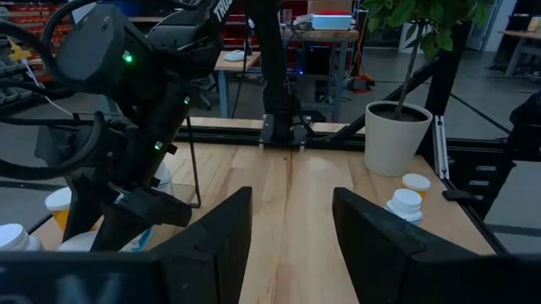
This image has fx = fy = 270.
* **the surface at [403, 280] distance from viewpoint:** 0.062 m.
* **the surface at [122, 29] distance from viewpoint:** 0.229 m.
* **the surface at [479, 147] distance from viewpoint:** 0.700 m.
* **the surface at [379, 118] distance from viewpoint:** 0.561 m.
